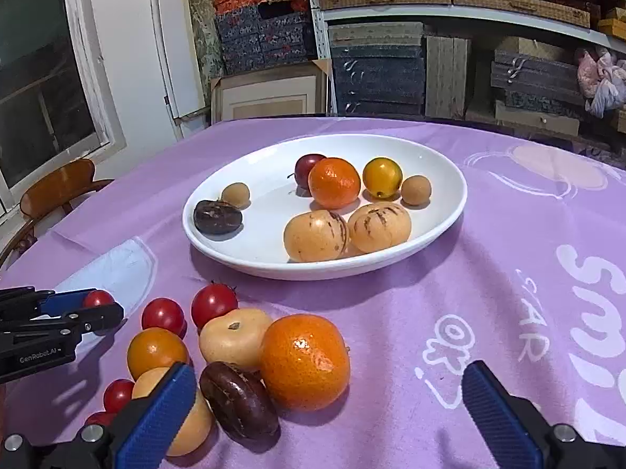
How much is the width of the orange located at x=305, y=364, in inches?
1.6
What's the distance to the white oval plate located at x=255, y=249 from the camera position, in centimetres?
26.0
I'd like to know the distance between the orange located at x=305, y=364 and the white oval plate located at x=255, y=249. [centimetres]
14.5
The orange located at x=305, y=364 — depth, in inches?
5.4
